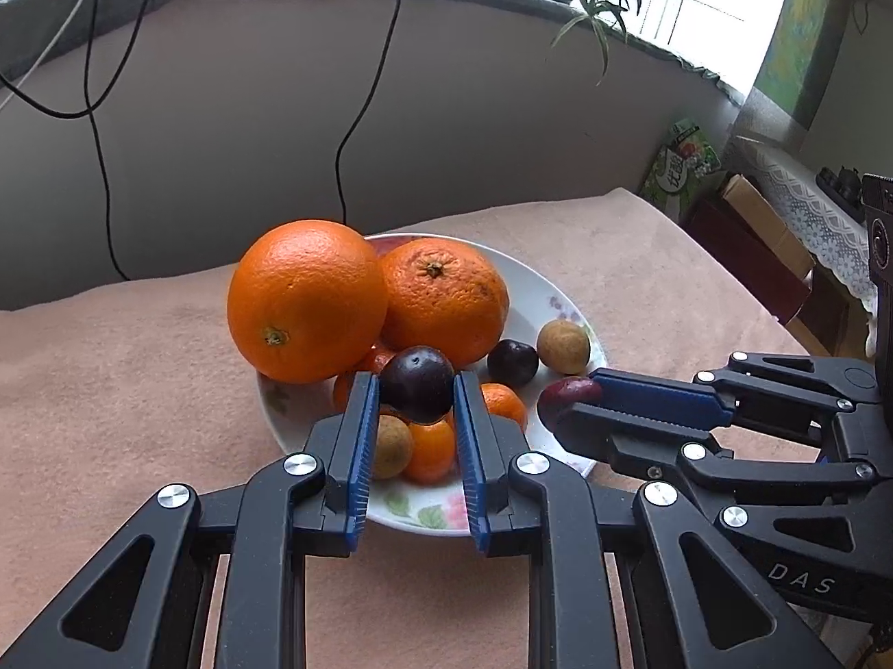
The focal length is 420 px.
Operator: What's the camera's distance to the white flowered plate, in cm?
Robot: Roughly 14.4cm
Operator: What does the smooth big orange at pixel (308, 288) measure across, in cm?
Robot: Roughly 6.2cm
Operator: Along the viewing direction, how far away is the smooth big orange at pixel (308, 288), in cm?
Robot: Roughly 13.8cm
